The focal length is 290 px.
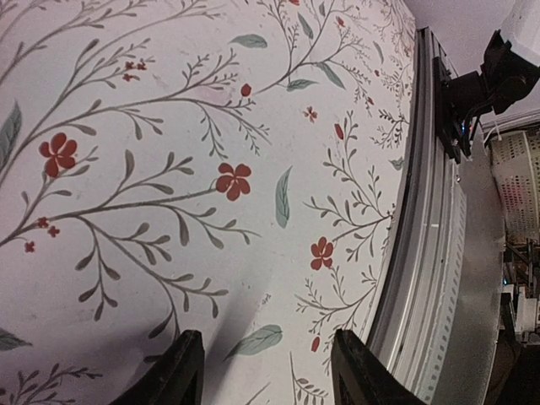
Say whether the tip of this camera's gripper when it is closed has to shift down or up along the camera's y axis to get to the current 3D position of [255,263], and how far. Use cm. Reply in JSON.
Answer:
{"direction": "up", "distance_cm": 2.3}

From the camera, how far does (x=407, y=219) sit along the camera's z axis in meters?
0.240

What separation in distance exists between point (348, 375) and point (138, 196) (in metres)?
0.095

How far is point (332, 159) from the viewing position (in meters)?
0.168

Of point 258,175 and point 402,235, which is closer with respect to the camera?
point 258,175

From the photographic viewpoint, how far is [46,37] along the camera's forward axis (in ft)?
0.266

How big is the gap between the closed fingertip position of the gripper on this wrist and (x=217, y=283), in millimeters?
33

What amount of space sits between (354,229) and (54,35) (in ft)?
0.614

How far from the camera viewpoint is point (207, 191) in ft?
0.384

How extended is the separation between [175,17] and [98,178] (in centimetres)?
8.9

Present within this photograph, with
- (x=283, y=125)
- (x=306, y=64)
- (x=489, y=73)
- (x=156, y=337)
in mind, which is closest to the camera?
(x=156, y=337)

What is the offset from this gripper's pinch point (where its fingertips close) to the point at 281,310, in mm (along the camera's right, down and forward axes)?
(6, 1, 35)

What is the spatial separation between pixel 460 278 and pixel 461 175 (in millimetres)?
142

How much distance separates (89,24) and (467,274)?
1.432ft

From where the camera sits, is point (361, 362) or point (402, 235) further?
point (402, 235)

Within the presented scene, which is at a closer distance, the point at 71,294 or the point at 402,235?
the point at 71,294

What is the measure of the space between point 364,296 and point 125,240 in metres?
0.142

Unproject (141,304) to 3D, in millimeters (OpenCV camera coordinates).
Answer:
(-46, 38, 93)

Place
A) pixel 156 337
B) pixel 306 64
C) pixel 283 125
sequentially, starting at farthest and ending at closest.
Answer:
pixel 306 64, pixel 283 125, pixel 156 337

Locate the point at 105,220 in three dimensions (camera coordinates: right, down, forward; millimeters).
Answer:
(-57, 8, 91)

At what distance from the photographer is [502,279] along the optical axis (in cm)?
50.6

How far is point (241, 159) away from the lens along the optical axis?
5.09 inches

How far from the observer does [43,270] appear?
2.92 inches

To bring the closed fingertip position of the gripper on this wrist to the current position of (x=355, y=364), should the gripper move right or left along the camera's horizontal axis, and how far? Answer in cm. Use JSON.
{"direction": "right", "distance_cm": 2.5}

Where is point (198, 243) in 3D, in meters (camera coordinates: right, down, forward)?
(-0.027, 0.018, 0.111)

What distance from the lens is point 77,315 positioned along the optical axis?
0.078 meters

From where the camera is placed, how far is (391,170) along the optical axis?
0.211 m
